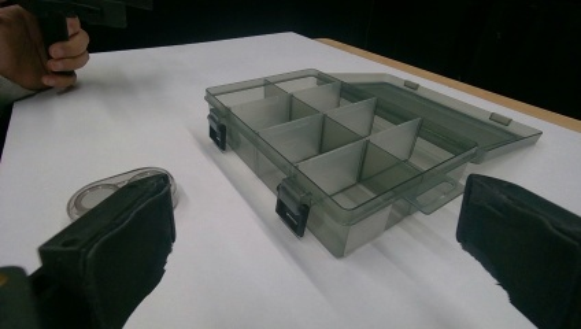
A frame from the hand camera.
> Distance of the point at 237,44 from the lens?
57.6 centimeters
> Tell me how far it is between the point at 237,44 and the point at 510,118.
46.3 centimeters
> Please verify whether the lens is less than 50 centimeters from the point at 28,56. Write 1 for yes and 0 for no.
1
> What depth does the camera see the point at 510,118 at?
34.4 centimeters
